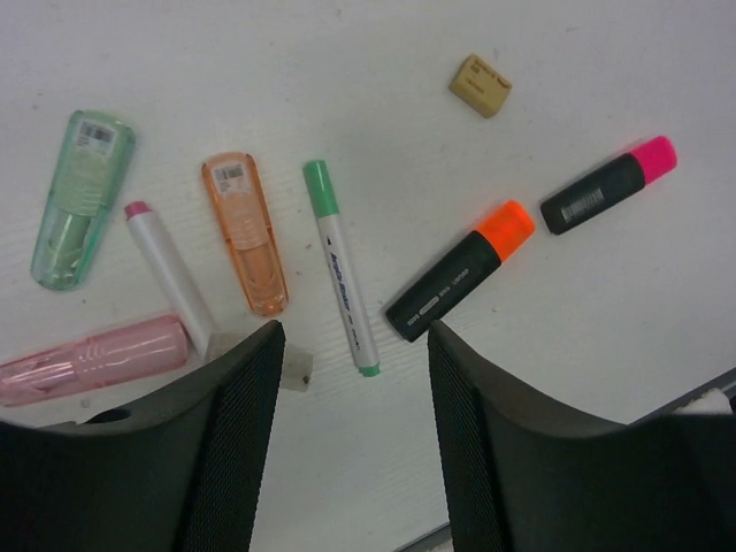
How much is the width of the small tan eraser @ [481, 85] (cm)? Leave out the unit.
3
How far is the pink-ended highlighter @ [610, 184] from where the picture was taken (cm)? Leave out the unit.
29
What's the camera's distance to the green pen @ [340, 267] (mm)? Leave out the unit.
246
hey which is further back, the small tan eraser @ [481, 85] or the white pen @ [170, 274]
small tan eraser
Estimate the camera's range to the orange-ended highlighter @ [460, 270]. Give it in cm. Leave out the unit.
26
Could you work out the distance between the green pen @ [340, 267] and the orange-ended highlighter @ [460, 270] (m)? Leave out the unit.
0.07
